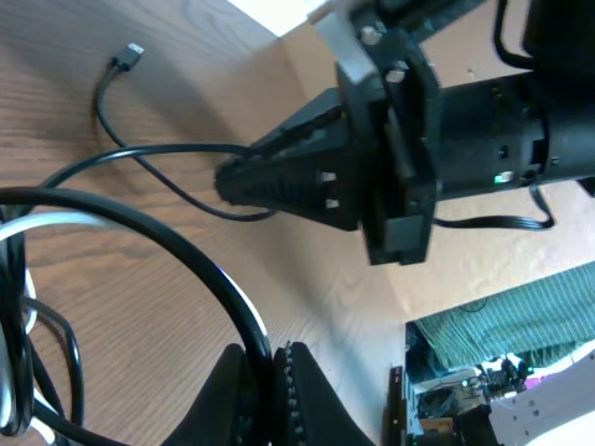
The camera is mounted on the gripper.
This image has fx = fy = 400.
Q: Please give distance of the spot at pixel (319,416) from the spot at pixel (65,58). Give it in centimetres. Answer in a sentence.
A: As the crow flies, the spot at pixel (319,416) to the spot at pixel (65,58) is 30.5 cm.
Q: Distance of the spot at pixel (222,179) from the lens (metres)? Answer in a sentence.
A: From the viewpoint of this photo, the spot at pixel (222,179) is 0.214 m away.
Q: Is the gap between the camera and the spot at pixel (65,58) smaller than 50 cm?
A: yep
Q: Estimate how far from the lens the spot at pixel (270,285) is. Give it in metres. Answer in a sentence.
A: Along the camera's viewing axis, the spot at pixel (270,285) is 0.432 m out.
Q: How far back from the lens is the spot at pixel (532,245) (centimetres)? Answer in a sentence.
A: The spot at pixel (532,245) has a depth from the camera of 96.0 cm.
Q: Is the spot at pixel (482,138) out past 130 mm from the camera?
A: yep
